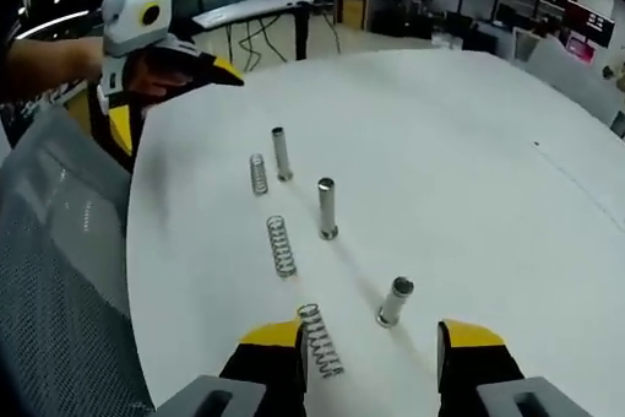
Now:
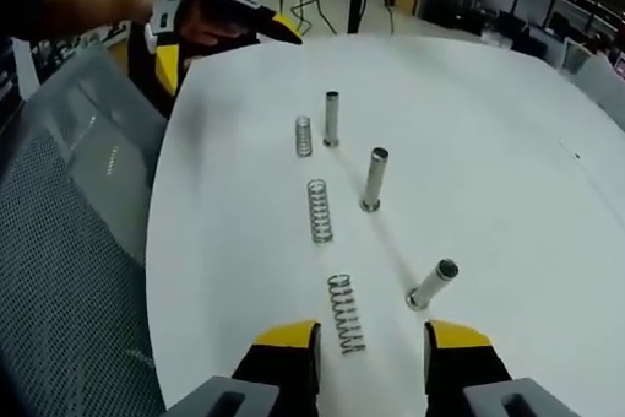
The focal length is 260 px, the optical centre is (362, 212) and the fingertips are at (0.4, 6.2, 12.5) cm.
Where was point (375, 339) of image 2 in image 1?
[351, 360]
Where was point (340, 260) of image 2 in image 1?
[306, 291]
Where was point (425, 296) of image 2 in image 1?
[394, 312]
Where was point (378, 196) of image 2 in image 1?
[334, 223]
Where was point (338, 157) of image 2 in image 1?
[294, 189]
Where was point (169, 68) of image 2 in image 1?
[123, 129]
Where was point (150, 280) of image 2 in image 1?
[136, 330]
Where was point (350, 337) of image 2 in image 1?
[326, 361]
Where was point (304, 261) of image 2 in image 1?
[272, 294]
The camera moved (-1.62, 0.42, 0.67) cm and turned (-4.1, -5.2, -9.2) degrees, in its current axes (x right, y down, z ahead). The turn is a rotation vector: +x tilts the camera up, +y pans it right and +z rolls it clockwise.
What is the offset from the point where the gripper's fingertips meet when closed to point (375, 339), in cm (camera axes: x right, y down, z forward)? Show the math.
Same point in image 1: (351, 360)
Lens distortion: too large to triangulate
Estimated depth ~ 15.3 cm
Right of the camera ~ 0.9 cm
Down from the camera ~ 8.1 cm
From the fingertips = (right, down, depth) - fingertips = (0.9, 8.1, 15.3) - (0.4, 6.2, 12.5) = (0.5, 1.9, 2.8) cm
Between the fingers? no
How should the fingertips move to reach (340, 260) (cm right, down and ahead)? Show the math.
Same point in image 1: (306, 291)
Lens distortion: too large to triangulate
Estimated depth ~ 18.4 cm
Right of the camera = (x - centre x) * depth / focal length = (340 - 362) * 18.4 / 260 = -1.6 cm
Down from the camera = (y - centre y) * depth / focal length = (260 - 212) * 18.4 / 260 = 3.4 cm
From the fingertips = (right, down, depth) - fingertips = (-1.6, 3.4, 18.4) - (0.4, 6.2, 12.5) = (-2.0, -2.8, 5.9) cm
Between the fingers? no
